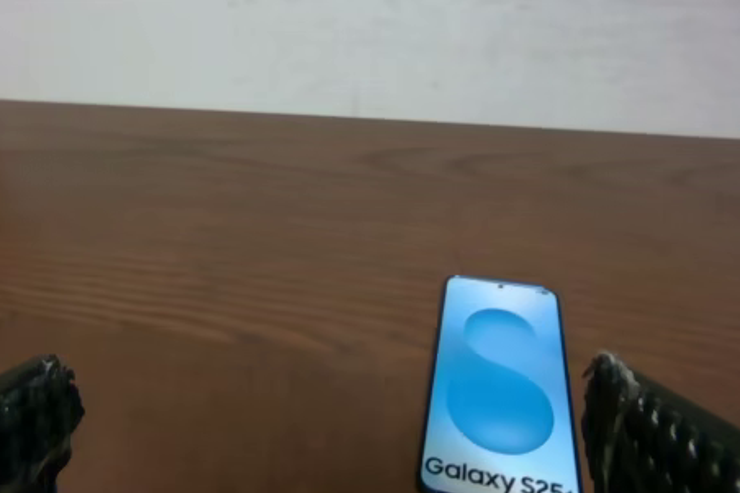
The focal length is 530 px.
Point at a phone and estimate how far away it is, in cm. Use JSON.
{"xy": [498, 451], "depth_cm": 25.8}
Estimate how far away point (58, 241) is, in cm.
41.5
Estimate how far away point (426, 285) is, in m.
0.37
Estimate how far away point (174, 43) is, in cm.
59.4
